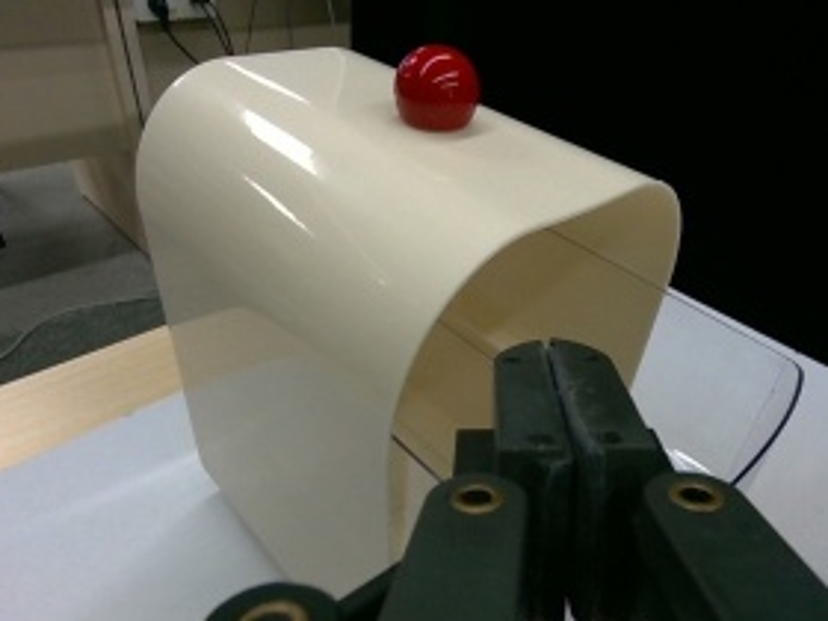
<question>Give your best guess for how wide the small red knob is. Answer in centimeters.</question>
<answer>2.4</answer>
